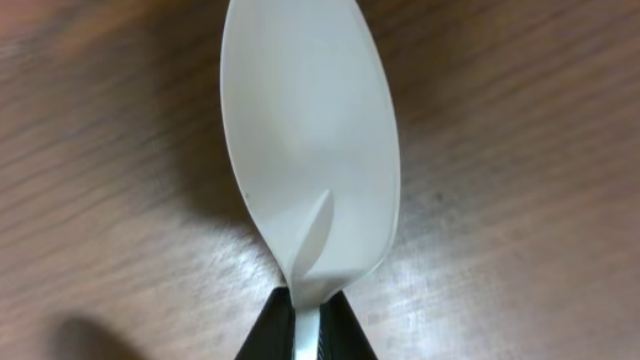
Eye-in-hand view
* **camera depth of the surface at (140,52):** 8.1 centimetres
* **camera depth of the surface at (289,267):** 9.8 centimetres
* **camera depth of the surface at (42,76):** 8.3 centimetres
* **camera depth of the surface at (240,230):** 9.8 centimetres
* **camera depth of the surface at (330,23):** 7.8 centimetres
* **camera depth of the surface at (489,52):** 8.1 centimetres
